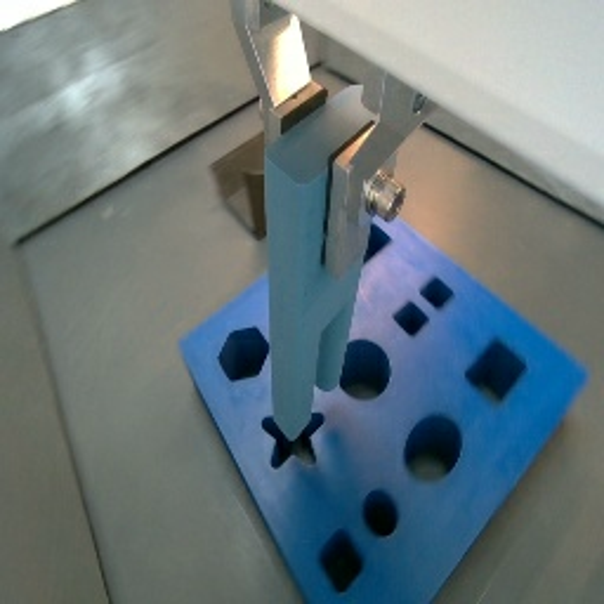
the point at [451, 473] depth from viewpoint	24.1 centimetres
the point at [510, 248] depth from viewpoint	40.3 centimetres
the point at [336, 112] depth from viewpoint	13.3 centimetres
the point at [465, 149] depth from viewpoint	50.4 centimetres
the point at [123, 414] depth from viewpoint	34.8 centimetres
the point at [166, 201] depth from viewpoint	51.7 centimetres
